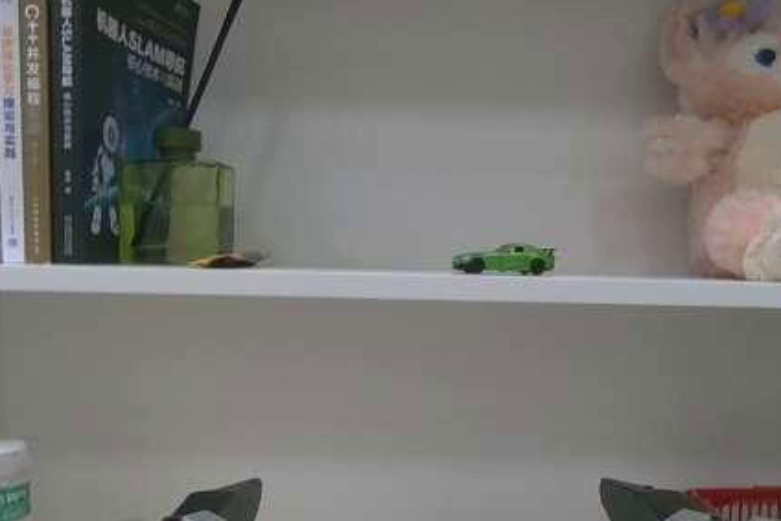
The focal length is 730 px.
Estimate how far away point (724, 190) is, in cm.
64.5
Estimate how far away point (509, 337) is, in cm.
76.5
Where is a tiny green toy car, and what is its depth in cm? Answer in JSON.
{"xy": [512, 256], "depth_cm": 57.4}
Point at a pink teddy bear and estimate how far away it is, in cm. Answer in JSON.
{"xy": [757, 146], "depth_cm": 64.3}
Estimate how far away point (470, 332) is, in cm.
76.3
